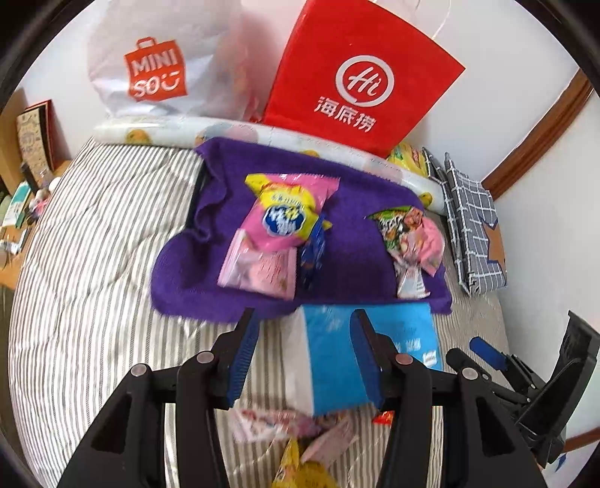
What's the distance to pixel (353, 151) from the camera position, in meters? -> Maybe 0.322 m.
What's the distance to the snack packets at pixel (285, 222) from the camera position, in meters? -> Maybe 0.215 m.
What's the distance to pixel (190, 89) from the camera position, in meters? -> Maybe 0.209 m.
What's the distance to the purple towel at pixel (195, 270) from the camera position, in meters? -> Maybe 0.186 m.
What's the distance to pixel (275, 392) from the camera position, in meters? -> Maybe 0.183 m.
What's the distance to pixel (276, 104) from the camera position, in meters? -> Maybe 0.286 m.
